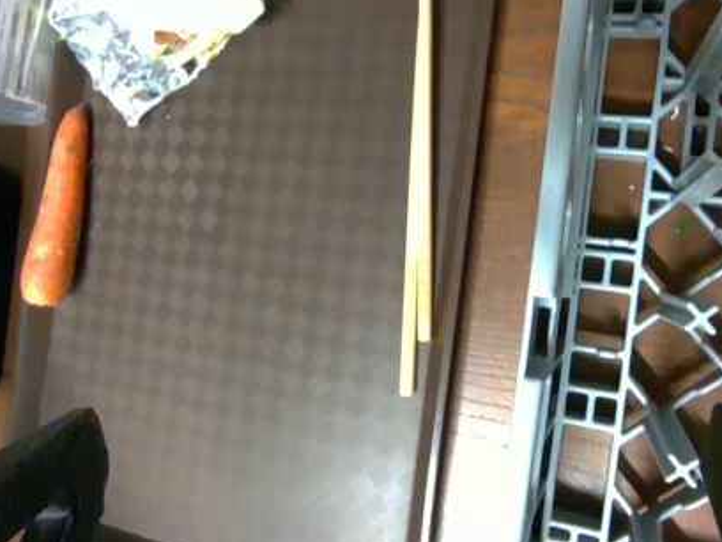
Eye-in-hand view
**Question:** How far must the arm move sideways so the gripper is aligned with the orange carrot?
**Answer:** Left: 234 millimeters.

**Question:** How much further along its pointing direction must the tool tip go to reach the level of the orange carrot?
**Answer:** Roughly 262 millimeters.

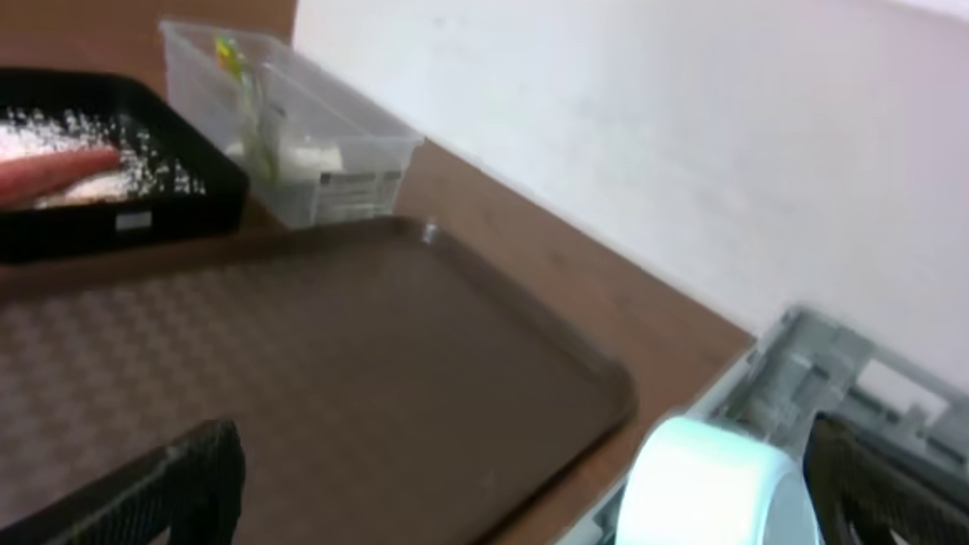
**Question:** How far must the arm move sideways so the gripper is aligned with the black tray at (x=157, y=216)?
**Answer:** Left: 278 millimeters.

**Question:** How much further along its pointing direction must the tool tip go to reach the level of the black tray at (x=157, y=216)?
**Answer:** Roughly 304 millimeters.

